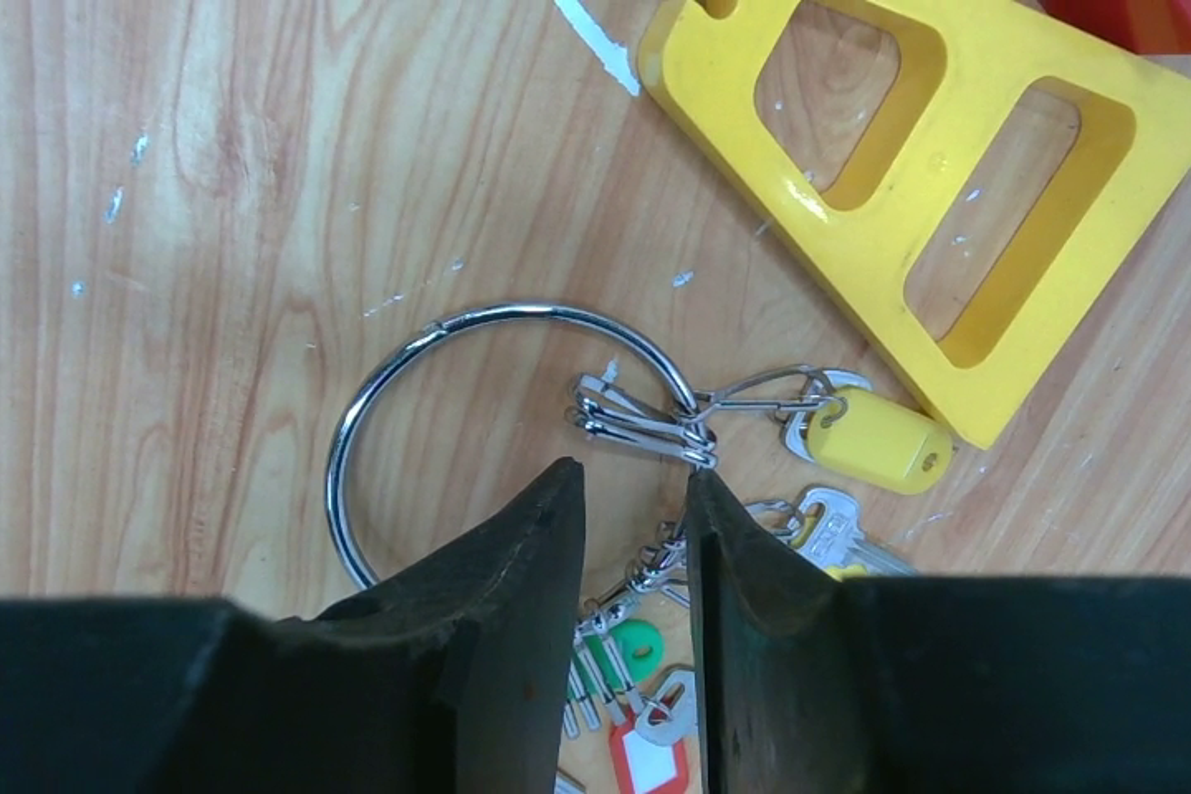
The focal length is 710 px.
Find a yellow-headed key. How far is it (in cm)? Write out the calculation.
Location: (880, 445)
Endpoints: (864, 481), (895, 404)
Span in pixels = √((895 − 864)² + (481 − 404)²) = 83 px
True span ≈ 2.2 cm
Depth = focal length × true span / span in pixels = 710 × 2.2 / 83 = 18.8 cm
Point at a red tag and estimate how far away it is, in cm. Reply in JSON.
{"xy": [665, 760], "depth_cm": 21.6}
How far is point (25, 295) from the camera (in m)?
0.119
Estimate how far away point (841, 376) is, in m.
0.177
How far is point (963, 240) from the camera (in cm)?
17.3
